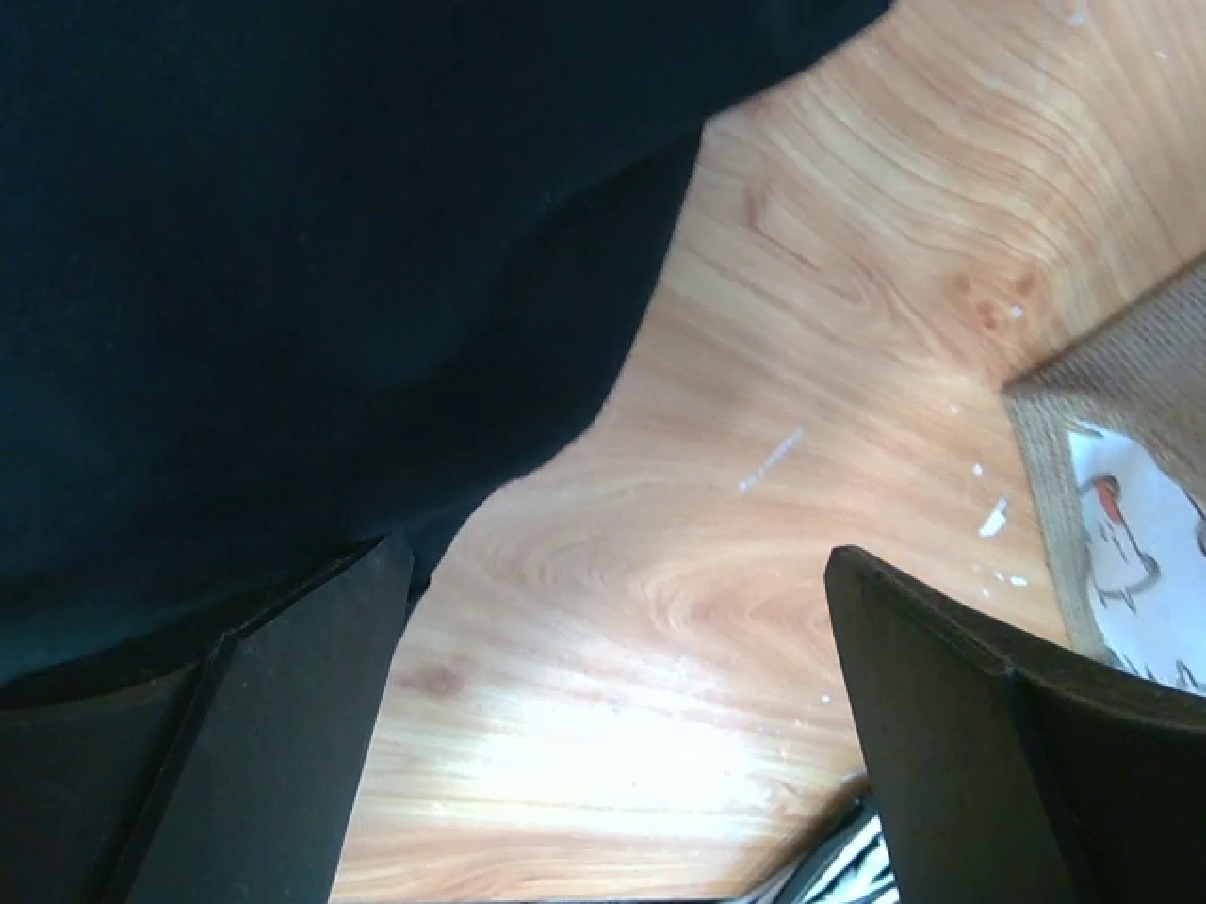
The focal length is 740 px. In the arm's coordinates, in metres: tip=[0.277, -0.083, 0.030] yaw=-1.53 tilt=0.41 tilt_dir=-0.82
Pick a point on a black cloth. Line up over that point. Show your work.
Black cloth: pixel (332, 253)
Going straight down, the gripper lands at: (580, 483)
Error right in the image ~ -0.043 m
Error up in the image ~ 0.061 m
Image right, in the arm's axes = (cos(yaw), sin(yaw)) = (cos(-1.53), sin(-1.53)) = (0.041, -0.999)
Image up, in the arm's axes = (-sin(yaw), cos(yaw)) = (0.999, 0.041)
Move = error right * image right + error up * image up = -0.043 * (0.041, -0.999) + 0.061 * (0.999, 0.041) = (0.059, 0.045) m
Goal = tip + move = (0.277, -0.083) + (0.059, 0.045) = (0.336, -0.038) m
Distance to move = sqrt(0.059**2 + 0.045**2) = 0.074 m
Already lined up (within 0.02 m)? 0.074 >= 0.02, so no
